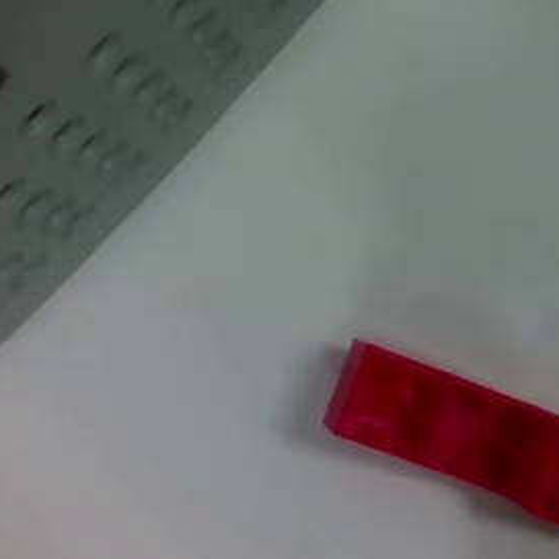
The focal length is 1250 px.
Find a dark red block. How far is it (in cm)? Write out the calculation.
Pixel: (395, 403)
Edges: (468, 480), (502, 396)
Span in pixels = √((502 - 468)² + (480 - 396)²) = 91 px
Actual span ≈ 1.5 cm
Distance = focal length × actual span / span in pixels = 1250 × 1.5 / 91 = 20.6 cm
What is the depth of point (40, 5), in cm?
11.9
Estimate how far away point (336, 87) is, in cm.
21.4
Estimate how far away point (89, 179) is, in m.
0.171
